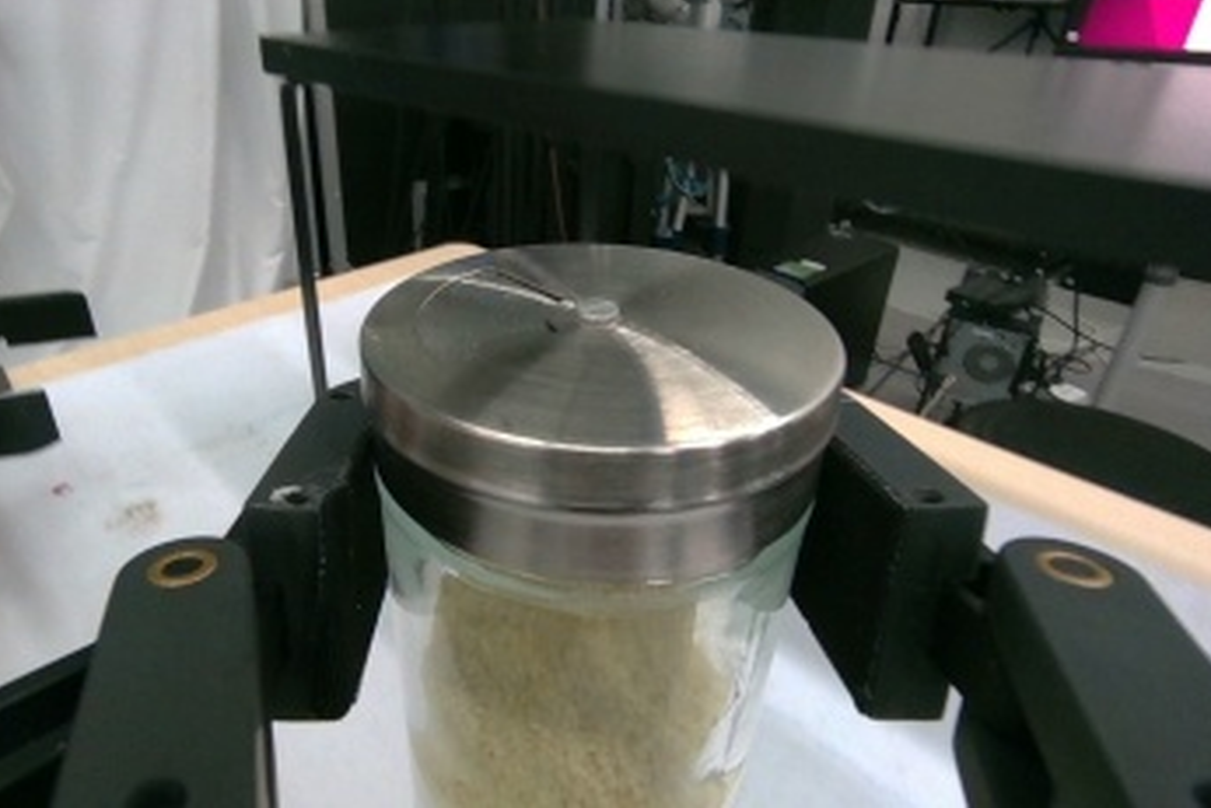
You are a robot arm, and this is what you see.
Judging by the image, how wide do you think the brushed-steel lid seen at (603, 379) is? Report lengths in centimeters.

about 4.3cm

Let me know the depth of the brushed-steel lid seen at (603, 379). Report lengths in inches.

about 2.8in

